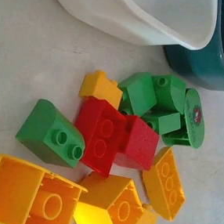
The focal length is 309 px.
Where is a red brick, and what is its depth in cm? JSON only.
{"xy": [108, 135], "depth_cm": 22.6}
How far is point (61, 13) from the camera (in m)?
0.227
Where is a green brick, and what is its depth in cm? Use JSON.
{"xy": [49, 131], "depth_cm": 17.9}
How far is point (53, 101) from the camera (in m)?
0.217
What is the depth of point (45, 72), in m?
0.213
